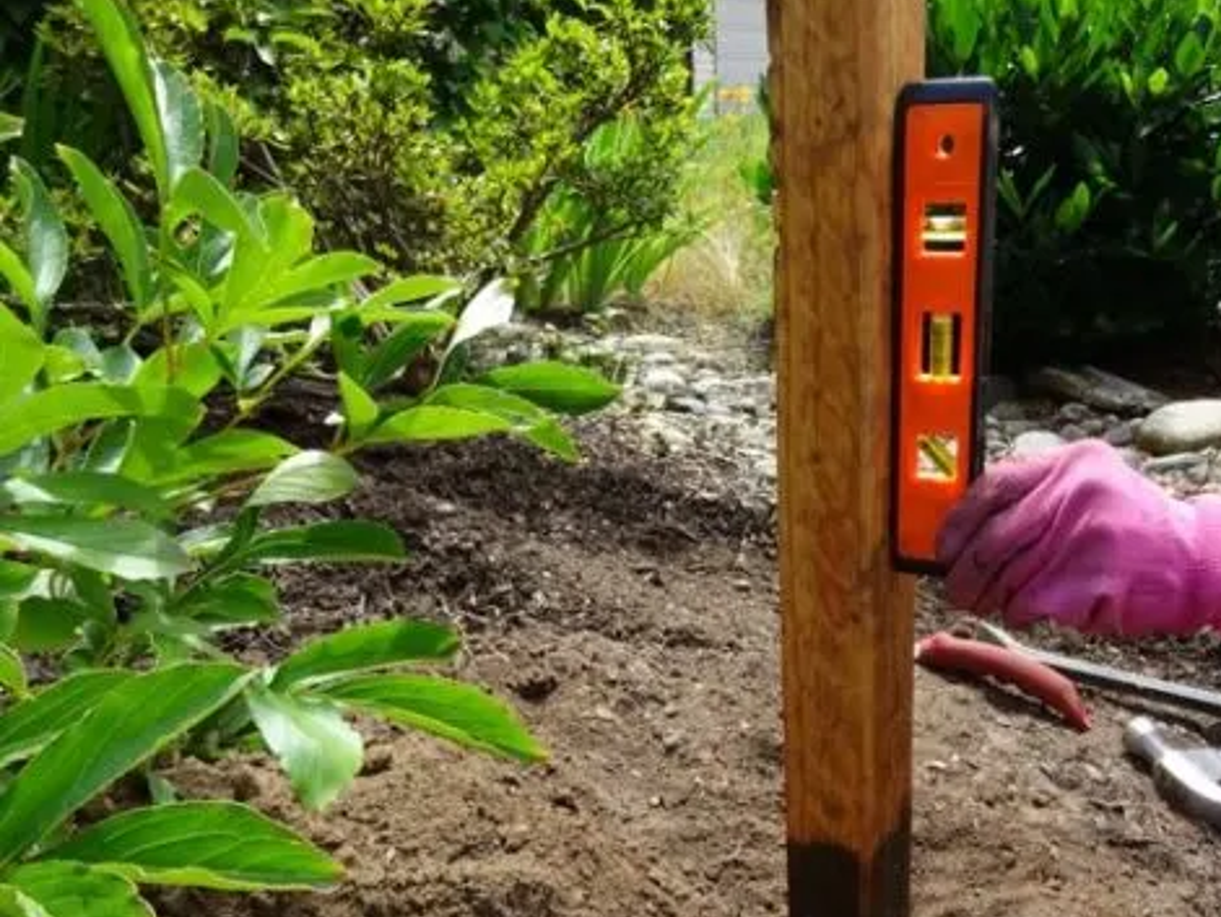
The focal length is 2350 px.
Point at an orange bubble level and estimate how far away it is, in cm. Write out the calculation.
Pixel: (939, 302)
Edge pixels: (928, 572), (949, 79)
Apparent size = sqrt((949 - 928)^2 + (572 - 79)^2) = 493 px
Actual size: about 21.8 cm
Distance from the camera = focal length * actual size / apparent size = 2350 * 21.8 / 493 = 103.9 cm
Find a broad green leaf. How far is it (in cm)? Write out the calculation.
Pixel: (201, 850)
Edge pixels: (48, 850), (339, 866)
Apparent size = sqrt((339 - 48)^2 + (866 - 850)^2) = 291 px
Actual size: about 10.4 cm
Distance from the camera = focal length * actual size / apparent size = 2350 * 10.4 / 291 = 84.0 cm
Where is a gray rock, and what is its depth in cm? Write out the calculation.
Pixel: (1097, 390)
Edge pixels: (1035, 375), (1167, 401)
Apparent size = sqrt((1167 - 1035)^2 + (401 - 375)^2) = 135 px
Actual size: about 15.7 cm
Distance from the camera = focal length * actual size / apparent size = 2350 * 15.7 / 135 = 273.3 cm
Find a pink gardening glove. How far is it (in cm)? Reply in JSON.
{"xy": [1092, 549], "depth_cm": 108.8}
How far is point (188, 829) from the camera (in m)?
0.842
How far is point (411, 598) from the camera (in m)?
1.543
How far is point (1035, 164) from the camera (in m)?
2.745
